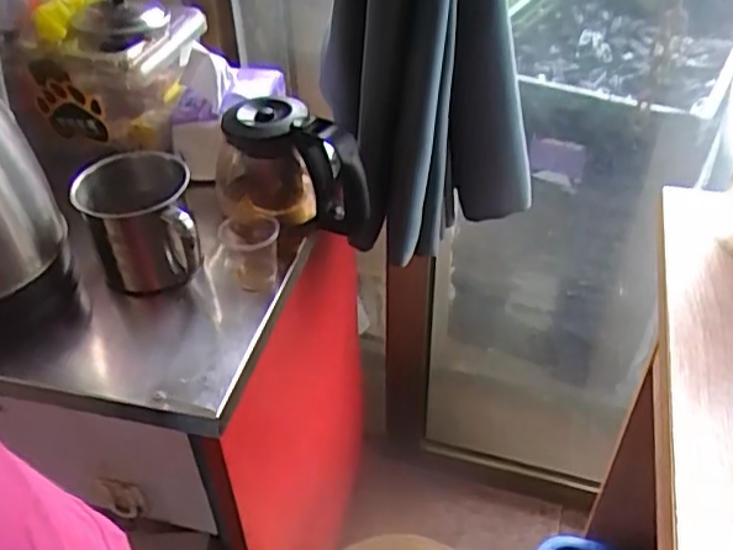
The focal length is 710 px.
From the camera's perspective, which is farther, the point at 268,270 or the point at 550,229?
the point at 550,229

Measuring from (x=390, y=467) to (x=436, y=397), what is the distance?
0.157 m

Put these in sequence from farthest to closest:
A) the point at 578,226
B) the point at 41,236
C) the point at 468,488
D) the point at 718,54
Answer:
the point at 468,488 > the point at 718,54 > the point at 578,226 > the point at 41,236

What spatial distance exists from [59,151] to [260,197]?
253 mm

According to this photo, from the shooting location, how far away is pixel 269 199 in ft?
2.361

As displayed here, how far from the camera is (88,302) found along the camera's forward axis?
2.248ft

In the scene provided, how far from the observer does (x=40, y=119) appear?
2.561 feet

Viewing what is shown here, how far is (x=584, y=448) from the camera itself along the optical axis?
1212 mm

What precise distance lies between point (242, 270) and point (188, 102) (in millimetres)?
230

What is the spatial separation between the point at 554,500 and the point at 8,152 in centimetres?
103.7

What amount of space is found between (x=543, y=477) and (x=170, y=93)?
894 millimetres

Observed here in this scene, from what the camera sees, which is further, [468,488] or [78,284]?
[468,488]

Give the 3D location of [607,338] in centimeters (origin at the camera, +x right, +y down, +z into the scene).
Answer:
(35.0, 9.2, 103.1)

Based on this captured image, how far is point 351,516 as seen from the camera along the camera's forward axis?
120.2 cm

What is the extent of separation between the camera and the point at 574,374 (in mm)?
1180

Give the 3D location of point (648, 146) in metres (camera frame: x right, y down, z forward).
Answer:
(0.341, -0.156, 0.857)

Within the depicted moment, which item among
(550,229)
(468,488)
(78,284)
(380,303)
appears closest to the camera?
(78,284)

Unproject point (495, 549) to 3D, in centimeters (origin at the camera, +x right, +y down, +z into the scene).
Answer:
(21.6, 46.0, 119.0)

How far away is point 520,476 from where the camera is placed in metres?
1.260

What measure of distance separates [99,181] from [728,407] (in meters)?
0.532

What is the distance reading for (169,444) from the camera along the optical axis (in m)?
0.630

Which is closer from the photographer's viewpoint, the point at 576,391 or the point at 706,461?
the point at 706,461

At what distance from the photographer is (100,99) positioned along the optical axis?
0.762 m
